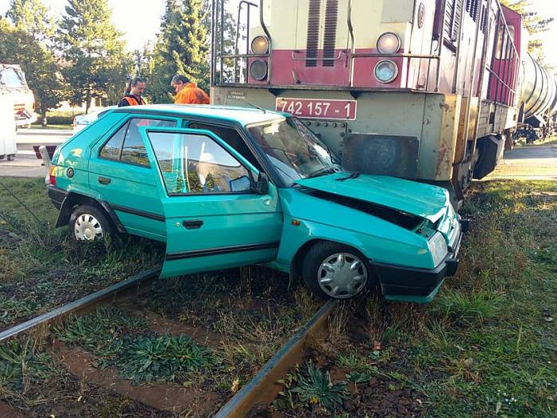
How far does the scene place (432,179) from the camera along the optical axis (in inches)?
241

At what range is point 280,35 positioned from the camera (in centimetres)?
719

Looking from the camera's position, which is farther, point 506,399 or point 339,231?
point 339,231

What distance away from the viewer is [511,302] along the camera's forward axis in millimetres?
4540

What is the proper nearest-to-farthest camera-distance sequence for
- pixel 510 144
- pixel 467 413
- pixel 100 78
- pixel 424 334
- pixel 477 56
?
pixel 467 413 → pixel 424 334 → pixel 477 56 → pixel 510 144 → pixel 100 78

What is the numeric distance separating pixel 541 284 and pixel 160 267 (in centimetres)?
376

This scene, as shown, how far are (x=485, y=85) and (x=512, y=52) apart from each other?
3958mm

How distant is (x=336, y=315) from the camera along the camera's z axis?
158 inches

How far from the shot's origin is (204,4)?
36826mm

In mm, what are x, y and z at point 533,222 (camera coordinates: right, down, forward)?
(3677, 188, 7409)

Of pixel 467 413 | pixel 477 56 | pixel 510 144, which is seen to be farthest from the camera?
pixel 510 144

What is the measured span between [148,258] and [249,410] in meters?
2.82

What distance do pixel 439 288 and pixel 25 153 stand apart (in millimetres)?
15436

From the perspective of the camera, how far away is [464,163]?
7282 millimetres

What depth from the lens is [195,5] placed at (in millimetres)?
33474

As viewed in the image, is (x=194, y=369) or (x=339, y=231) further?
(x=339, y=231)

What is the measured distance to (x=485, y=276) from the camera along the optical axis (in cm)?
498

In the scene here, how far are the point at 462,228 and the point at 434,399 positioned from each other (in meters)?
2.61

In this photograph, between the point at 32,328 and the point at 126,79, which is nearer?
the point at 32,328

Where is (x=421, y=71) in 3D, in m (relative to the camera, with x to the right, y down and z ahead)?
(1.95, -1.89, 6.95)

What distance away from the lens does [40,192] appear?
8993mm

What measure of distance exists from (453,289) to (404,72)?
2.98 metres

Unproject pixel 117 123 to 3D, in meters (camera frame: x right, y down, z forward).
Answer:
(-1.68, -0.89, 5.26)
